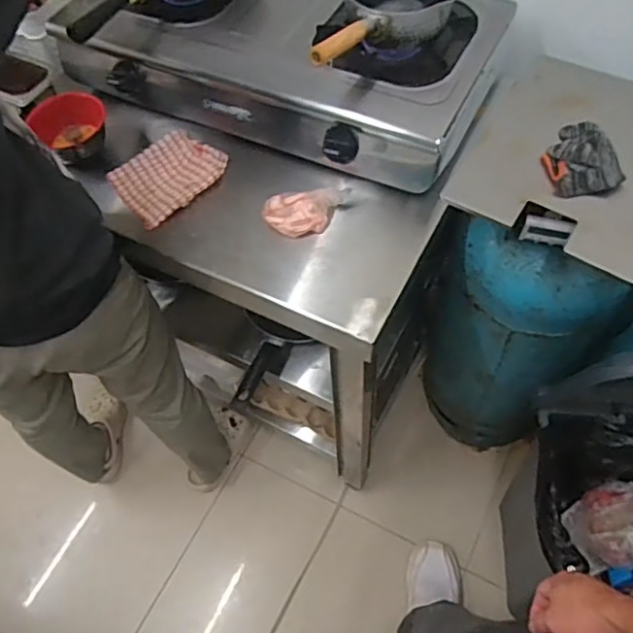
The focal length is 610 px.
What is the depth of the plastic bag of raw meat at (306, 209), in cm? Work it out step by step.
Edges: (262, 210), (348, 199)
Actual span ≈ 13.0 cm
Span in pixels = √((348 - 262)² + (210 - 199)²) = 87 px
Depth = focal length · actual span / span in pixels = 610 · 13.0 / 87 = 91.1 cm
